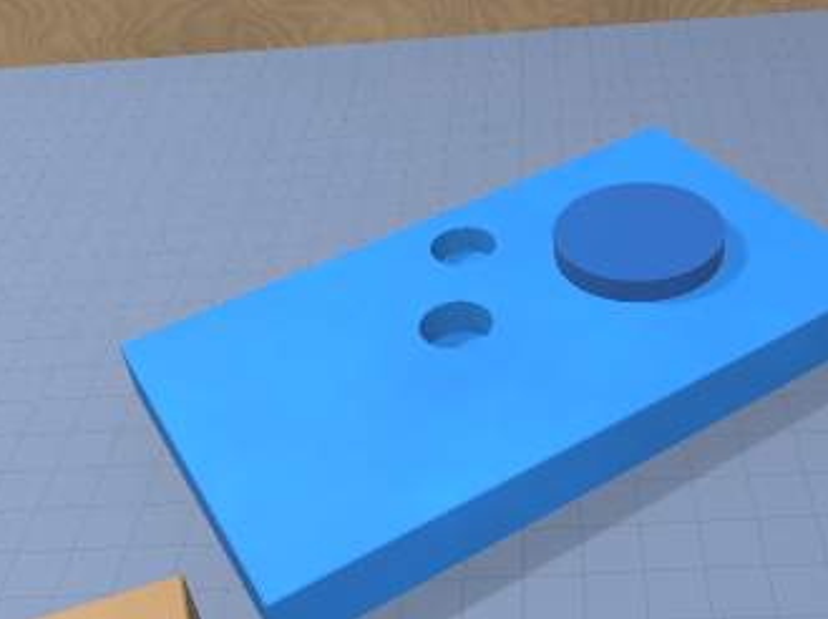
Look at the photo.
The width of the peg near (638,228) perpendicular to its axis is 0.052 m.
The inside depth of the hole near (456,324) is 0.012 m.
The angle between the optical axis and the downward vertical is 52 degrees.
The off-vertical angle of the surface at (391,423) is 90 degrees.
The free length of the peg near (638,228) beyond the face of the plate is 0.008 m.
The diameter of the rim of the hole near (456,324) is 0.021 m.
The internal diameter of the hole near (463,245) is 0.021 m.
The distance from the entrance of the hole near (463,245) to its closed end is 0.009 m.
